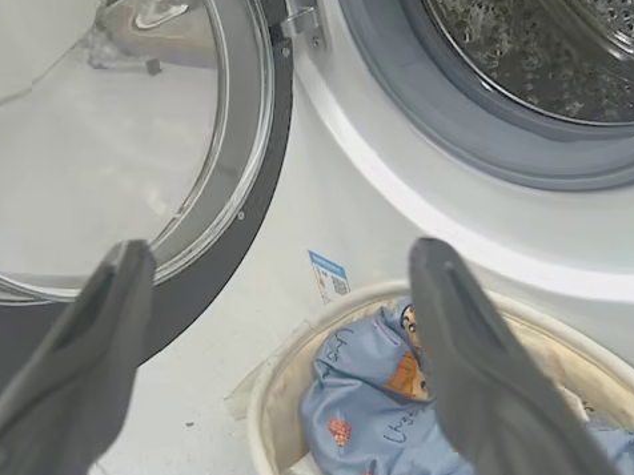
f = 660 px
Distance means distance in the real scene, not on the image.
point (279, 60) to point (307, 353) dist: 25 cm.
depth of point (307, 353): 57 cm.
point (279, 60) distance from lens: 55 cm.
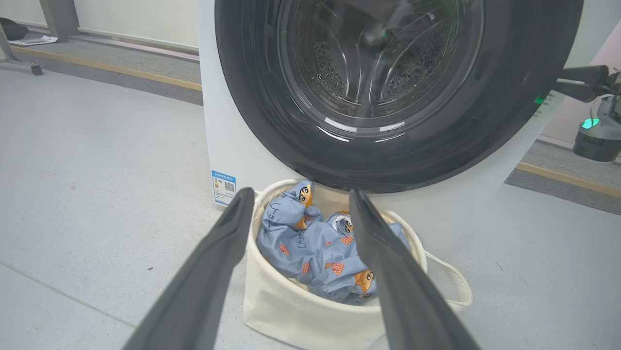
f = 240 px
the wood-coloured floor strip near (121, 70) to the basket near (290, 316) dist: 143 cm.
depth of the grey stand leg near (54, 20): 128 cm.
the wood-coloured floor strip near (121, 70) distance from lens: 117 cm.
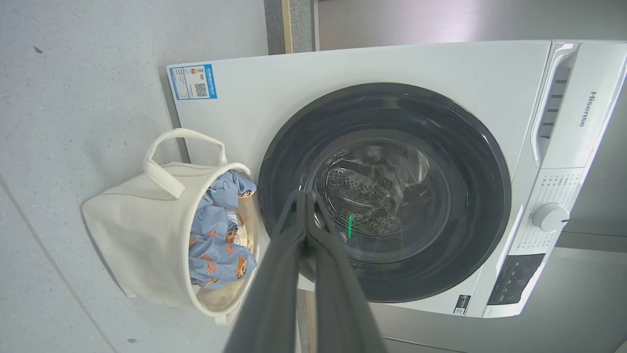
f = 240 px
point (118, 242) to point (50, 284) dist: 16 cm.
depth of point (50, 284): 36 cm.
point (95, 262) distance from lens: 41 cm.
